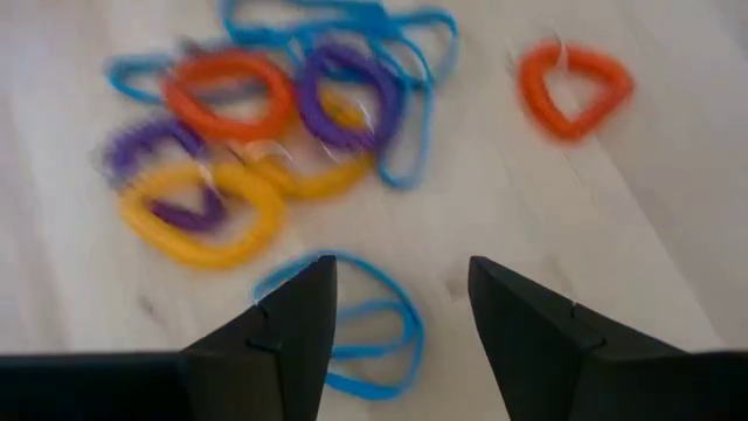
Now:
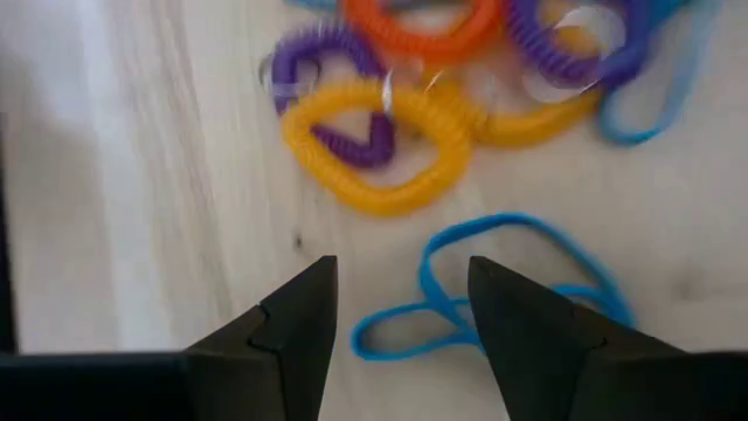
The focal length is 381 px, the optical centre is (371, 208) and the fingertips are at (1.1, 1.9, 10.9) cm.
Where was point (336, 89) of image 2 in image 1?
[168, 169]
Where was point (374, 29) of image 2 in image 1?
[194, 119]
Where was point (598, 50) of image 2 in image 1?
[366, 123]
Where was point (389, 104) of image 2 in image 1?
[213, 178]
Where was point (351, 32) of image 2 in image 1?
[176, 122]
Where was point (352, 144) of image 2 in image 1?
[186, 213]
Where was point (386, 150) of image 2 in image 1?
[216, 215]
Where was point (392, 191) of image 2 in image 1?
[225, 249]
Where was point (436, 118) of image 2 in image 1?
[253, 185]
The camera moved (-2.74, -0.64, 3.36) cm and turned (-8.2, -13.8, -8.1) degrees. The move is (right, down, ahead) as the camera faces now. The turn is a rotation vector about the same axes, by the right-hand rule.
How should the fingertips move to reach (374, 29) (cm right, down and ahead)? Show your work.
Same point in image 1: (194, 119)
Lens distortion: small
With the camera's turn undone = (194, 119) rotated by (8.2, 13.8, 8.1) degrees = (308, 51)
Shift in x = 308 - 374 = -66 px
Pixels from centre = 308 - 371 = -63 px
Depth = (focal length × move right - pixels from centre × move ahead) / shift = (381 × (-2.74) - (-63) × 3.36) / (-66) = (-1043.94 - (-211.68)) / (-66) = -832.26 / (-66) = 12.6 cm
Right of the camera = (x - centre x) × depth / focal length = (374 - 371) × 12.6 / 381 = 0.1 cm
Down from the camera = (y - centre y) × depth / focal length = (29 - 208) × 12.6 / 381 = -5.9 cm
From the fingertips = (right, down, depth) - fingertips = (0.1, -5.9, 12.6) - (1.1, 1.9, 10.9) = (-1.0, -7.8, 1.7) cm
Between the fingers? no
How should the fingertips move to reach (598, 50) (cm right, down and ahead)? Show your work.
Same point in image 1: (366, 123)
Lens distortion: small
With the camera's turn undone = (366, 123) rotated by (8.2, 13.8, 8.1) degrees = (478, 67)
Shift in x = 478 - 598 = -120 px
Pixels from centre = 478 - 371 = 107 px
Depth = (focal length × move right - pixels from centre × move ahead) / shift = (381 × (-2.74) - 107 × 3.36) / (-120) = (-1043.94 - 359.52) / (-120) = -1403.46 / (-120) = 11.7 cm
Right of the camera = (x - centre x) × depth / focal length = (598 - 371) × 11.7 / 381 = 7.0 cm
Down from the camera = (y - centre y) × depth / focal length = (50 - 208) × 11.7 / 381 = -4.9 cm
From the fingertips = (right, down, depth) - fingertips = (7.0, -4.9, 11.7) - (1.1, 1.9, 10.9) = (5.9, -6.8, 0.8) cm
Between the fingers? no
